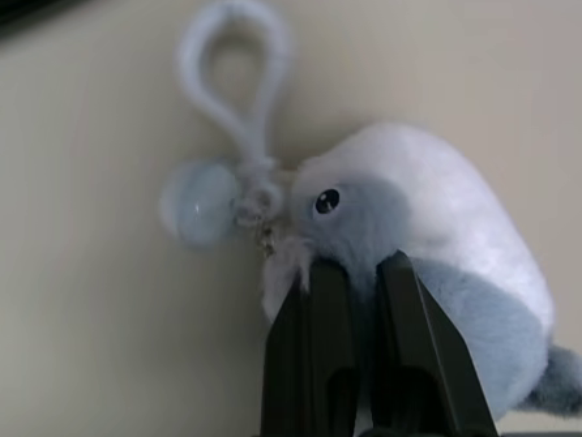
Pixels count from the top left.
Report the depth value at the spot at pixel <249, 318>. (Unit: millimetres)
186 millimetres
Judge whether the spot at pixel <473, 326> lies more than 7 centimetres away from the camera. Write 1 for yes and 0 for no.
1
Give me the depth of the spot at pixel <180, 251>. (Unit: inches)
6.7 inches
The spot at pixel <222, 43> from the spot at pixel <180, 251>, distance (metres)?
0.067 metres
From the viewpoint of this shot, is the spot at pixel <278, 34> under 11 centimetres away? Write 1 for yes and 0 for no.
0
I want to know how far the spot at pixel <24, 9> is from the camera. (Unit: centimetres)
14.0 centimetres
